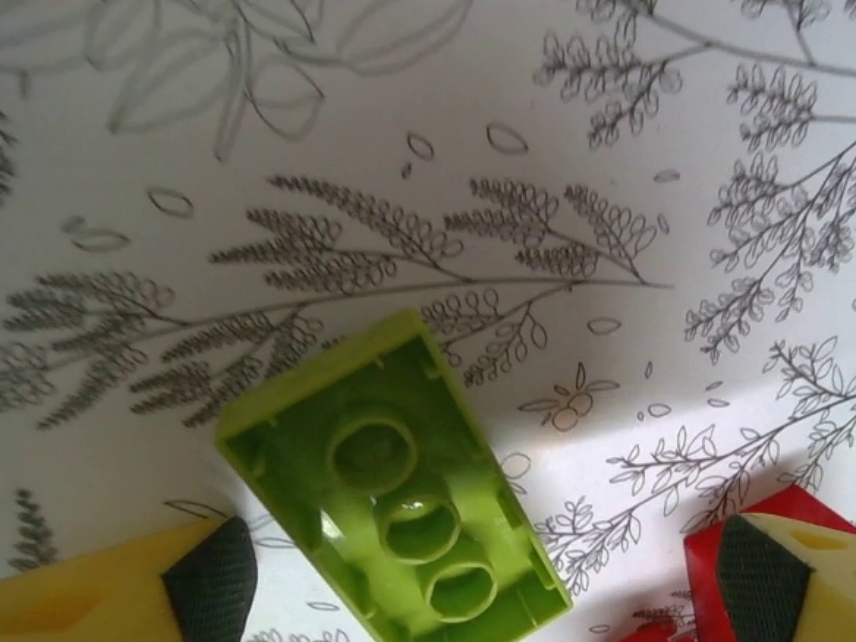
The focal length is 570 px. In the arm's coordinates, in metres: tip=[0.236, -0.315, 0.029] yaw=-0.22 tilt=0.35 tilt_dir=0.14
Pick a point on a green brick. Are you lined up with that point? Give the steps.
Green brick: at (362, 449)
Spot straight below the gripper: (473, 520)
Error right in the picture ≈ -0.018 m
Error up in the picture ≈ 0.020 m
Picture right, in the arm's axes = (cos(yaw), sin(yaw)) = (cos(-0.22), sin(-0.22)) = (0.976, -0.218)
Picture up, in the arm's axes = (-sin(yaw), cos(yaw)) = (0.218, 0.976)
Move = error right * picture right + error up * picture up = -0.018 * (0.976, -0.218) + 0.020 * (0.218, 0.976) = (-0.013, 0.023) m
Goal = tip + move = (0.236, -0.315) + (-0.013, 0.023) = (0.223, -0.292) m
Distance to move = sqrt((-0.013)^2 + 0.023^2) = 0.026 m
Lined up (within 0.02 m)? 0.026 >= 0.02, so no
